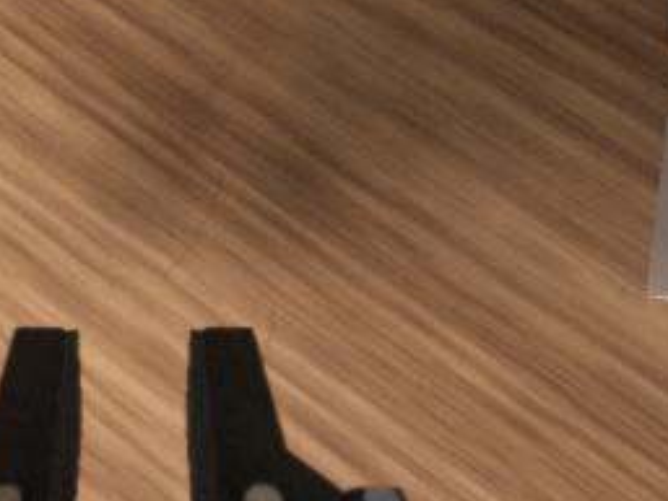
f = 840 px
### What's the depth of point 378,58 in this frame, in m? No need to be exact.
0.18 m

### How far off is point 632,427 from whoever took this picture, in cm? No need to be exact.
19 cm

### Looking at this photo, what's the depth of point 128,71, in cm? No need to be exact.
18 cm

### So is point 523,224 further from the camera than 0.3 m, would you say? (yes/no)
No

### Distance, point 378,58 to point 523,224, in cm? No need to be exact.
5 cm

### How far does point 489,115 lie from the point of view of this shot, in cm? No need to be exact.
19 cm

